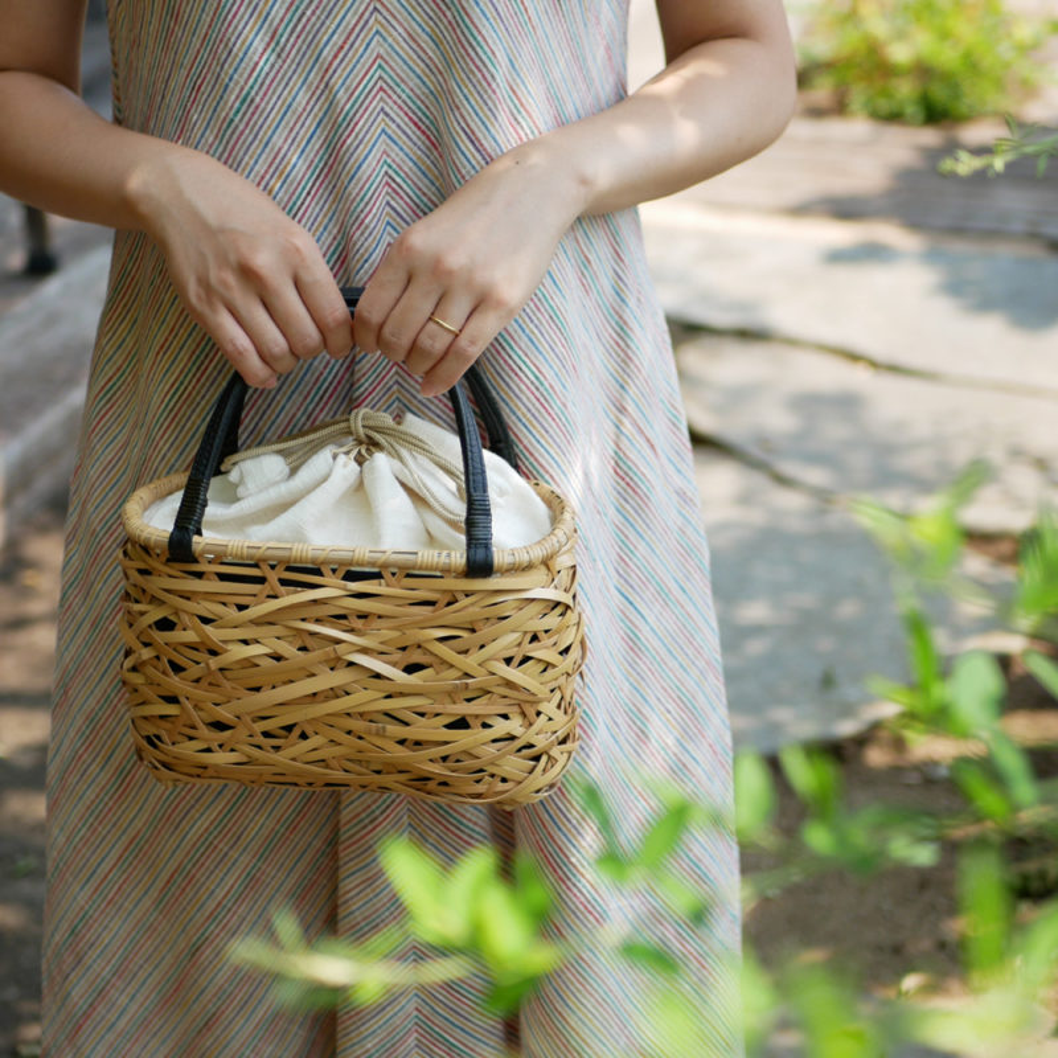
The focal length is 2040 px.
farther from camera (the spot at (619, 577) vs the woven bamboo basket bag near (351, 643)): the spot at (619, 577)
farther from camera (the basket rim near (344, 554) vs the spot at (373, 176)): the spot at (373, 176)
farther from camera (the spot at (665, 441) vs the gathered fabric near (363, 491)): the spot at (665, 441)
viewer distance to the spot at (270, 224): 118.9 centimeters
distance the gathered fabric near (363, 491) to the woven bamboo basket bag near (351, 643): 11.1 centimeters
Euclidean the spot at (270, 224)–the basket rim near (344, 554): 22.5 centimeters
